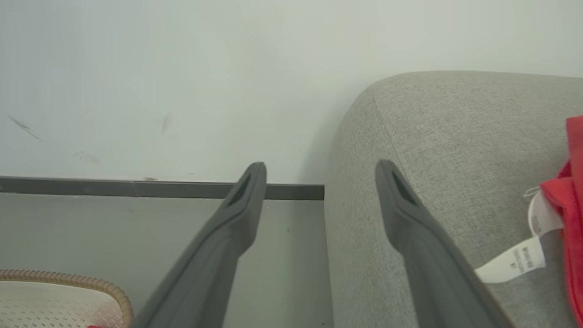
(1) Find the distance between the white tag near (512,264) and the camera. I need it in mm. Just the number.
Solution: 125
(2) Where in the image do you see a sofa, and how far from the camera (in mm)?
Solution: (451,145), 211 millimetres
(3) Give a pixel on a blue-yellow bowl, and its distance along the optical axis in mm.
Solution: Blue-yellow bowl not visible
(4) If you stretched a string from the spot at pixel (545,36) straight to the dark baseboard near (116,187), how long would it be? I need it in mm. Just the number.
Solution: 787
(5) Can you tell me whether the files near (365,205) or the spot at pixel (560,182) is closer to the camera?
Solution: Not in the image
(6) Depth reading at the spot at pixel (303,174)? I need it in mm. Just the number.
Solution: 561
